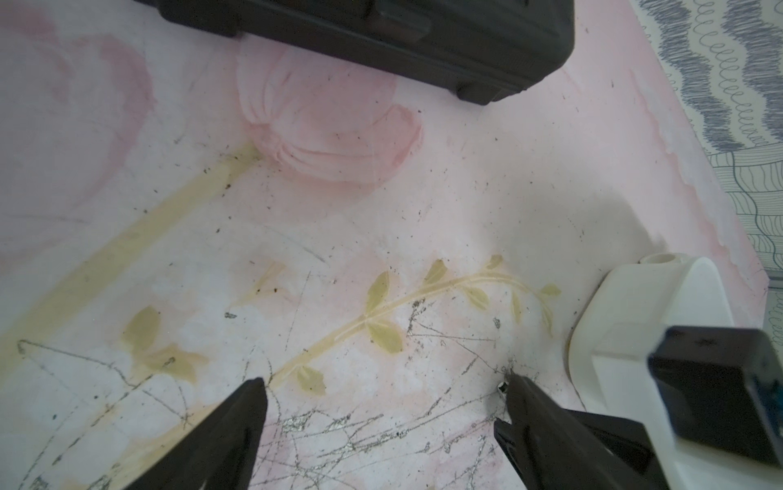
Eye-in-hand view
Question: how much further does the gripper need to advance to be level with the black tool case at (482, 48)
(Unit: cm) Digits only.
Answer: 10.9

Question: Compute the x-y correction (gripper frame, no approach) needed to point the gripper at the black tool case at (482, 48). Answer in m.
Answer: 0.051 right, then 0.107 up

